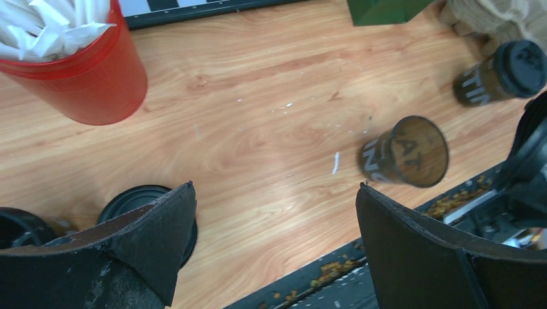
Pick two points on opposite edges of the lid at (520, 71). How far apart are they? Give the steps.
Actual size ≈ 8.1 cm
Edge pixels: (520, 40), (520, 97)
Size in the image = 97 − 40 = 57 px
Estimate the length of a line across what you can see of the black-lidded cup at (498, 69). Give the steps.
Actual size ≈ 7.5 cm
Edge pixels: (496, 50), (503, 99)
Size in the image = √((503 − 496)² + (99 − 50)²) = 49 px
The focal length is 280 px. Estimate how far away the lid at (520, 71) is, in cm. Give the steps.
Depth = focal length × actual size / size in the image = 280 × 8.1 / 57 = 39.8 cm
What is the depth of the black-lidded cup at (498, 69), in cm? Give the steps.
Depth = focal length × actual size / size in the image = 280 × 7.5 / 49 = 42.9 cm
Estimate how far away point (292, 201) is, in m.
0.374
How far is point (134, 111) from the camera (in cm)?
33.2
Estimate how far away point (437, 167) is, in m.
0.346
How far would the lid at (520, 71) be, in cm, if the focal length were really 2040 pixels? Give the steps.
Depth = focal length × actual size / size in the image = 2040 × 8.1 / 57 = 289.9 cm
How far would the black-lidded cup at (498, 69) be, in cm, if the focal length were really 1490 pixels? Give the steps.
Depth = focal length × actual size / size in the image = 1490 × 7.5 / 49 = 228.1 cm
